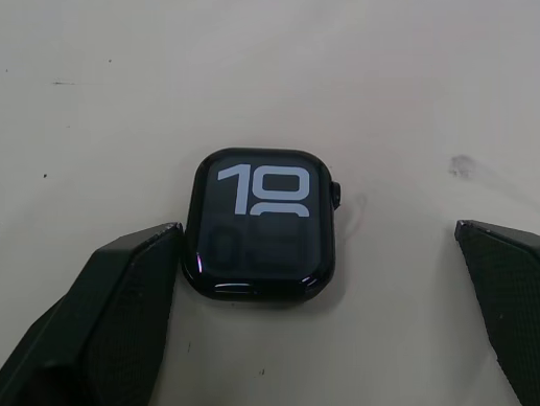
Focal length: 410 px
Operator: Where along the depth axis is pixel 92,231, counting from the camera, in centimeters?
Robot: 9.9
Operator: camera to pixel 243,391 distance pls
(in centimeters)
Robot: 8.2
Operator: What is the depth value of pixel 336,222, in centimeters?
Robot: 9.9
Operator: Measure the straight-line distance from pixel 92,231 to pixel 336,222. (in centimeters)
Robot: 5.9
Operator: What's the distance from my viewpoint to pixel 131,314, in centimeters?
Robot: 6.9
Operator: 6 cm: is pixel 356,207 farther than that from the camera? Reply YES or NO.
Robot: YES
